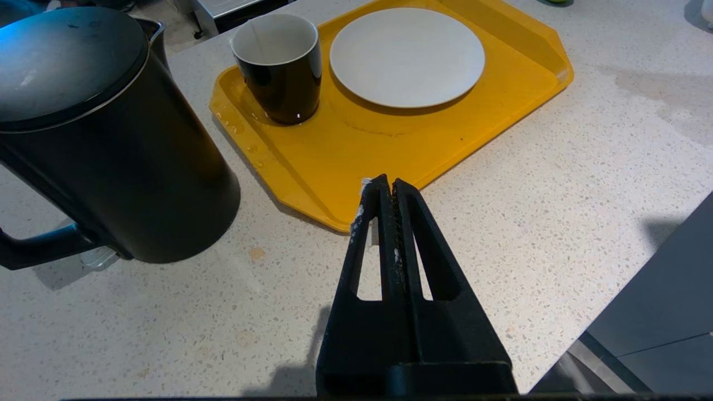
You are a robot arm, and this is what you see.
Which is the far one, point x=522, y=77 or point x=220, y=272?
point x=522, y=77
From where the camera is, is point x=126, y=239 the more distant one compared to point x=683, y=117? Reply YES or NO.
NO
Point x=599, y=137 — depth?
0.424 m
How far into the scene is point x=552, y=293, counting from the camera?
0.331 m
